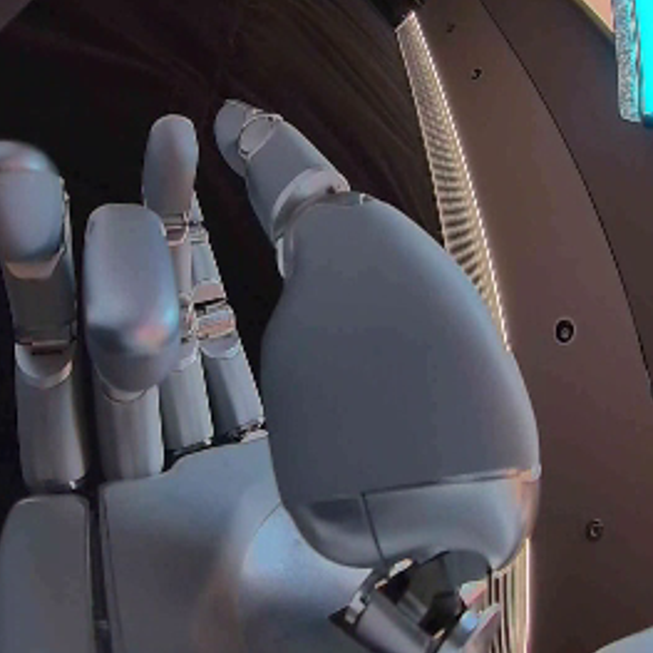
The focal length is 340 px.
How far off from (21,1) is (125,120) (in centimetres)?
53.4

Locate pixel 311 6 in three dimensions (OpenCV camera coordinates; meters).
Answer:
(-0.033, -1.363, 1.437)

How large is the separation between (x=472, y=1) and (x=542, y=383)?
7.258ft

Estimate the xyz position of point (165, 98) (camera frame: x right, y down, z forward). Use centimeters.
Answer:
(-44.0, -49.9, 74.8)

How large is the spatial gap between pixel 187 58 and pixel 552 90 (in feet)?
6.081

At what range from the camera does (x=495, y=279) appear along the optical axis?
1.660 meters

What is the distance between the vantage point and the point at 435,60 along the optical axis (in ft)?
7.221

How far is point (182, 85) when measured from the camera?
0.794m

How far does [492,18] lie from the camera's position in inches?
70.09

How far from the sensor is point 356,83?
1603 mm

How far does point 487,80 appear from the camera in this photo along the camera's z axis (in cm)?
180.2

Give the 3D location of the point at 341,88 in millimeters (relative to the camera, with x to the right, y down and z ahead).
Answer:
(99, -928, 1463)

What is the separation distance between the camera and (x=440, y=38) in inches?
85.70

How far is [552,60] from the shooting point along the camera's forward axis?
1.437 m

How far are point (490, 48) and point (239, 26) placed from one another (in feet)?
5.760

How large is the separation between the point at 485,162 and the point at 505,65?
56.1 cm

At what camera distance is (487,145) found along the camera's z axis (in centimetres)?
177.6

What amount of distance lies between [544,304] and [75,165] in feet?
5.994
